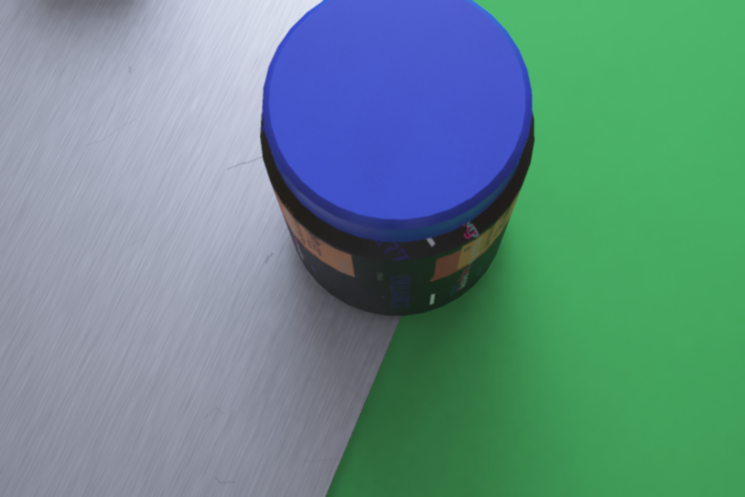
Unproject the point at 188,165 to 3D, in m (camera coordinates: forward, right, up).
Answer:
(0.344, -0.065, 0.030)

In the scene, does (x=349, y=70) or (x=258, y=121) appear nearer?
(x=349, y=70)

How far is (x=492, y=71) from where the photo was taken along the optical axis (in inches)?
9.58

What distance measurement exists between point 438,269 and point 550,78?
118 millimetres

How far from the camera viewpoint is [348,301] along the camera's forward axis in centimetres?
31.7

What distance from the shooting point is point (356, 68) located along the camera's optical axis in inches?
9.62

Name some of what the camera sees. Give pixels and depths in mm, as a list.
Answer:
- jar (397,147): 238 mm

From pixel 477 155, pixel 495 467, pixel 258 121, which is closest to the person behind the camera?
pixel 477 155

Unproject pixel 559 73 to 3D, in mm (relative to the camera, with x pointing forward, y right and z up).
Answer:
(353, 68, 64)

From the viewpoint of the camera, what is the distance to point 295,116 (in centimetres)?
24.1

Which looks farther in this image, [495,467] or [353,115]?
[495,467]

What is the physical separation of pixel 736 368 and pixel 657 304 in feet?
0.108

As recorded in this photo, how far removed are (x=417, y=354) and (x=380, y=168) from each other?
0.106 meters

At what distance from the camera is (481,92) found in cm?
24.2

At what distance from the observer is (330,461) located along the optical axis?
0.315m

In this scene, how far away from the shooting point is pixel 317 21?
24.8 centimetres

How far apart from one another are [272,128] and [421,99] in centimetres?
3.8

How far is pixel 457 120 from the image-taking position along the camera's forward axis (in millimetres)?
240
